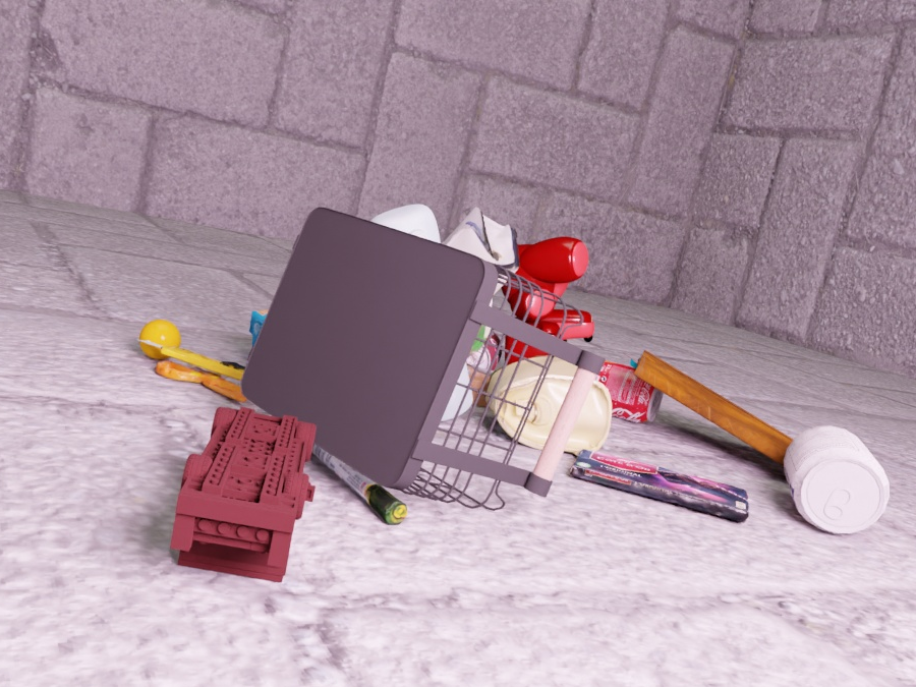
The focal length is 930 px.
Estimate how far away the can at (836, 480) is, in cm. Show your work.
Edges: (836, 427), (837, 534)
Physical size ≈ 9.8 cm
Size in the image = √((837 - 836)² + (534 - 427)²) = 107 px
Depth = focal length × physical size / size in the image = 930 × 9.8 / 107 = 85.2 cm
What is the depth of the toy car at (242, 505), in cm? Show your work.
Edges: (261, 413), (229, 574)
Physical size ≈ 9.1 cm
Size in the image = √((261 - 229)² + (574 - 413)²) = 164 px
Depth = focal length × physical size / size in the image = 930 × 9.1 / 164 = 51.6 cm
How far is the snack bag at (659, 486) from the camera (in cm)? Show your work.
Edges: (575, 460), (748, 508)
Physical size ≈ 16.0 cm
Size in the image = √((748 - 575)² + (508 - 460)²) = 180 px
Depth = focal length × physical size / size in the image = 930 × 16.0 / 180 = 82.7 cm
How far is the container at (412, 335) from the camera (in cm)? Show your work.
Edges: (267, 309), (591, 420)
Physical size ≈ 25.8 cm
Size in the image = √((591 - 267)² + (420 - 309)²) = 342 px
Depth = focal length × physical size / size in the image = 930 × 25.8 / 342 = 70.2 cm
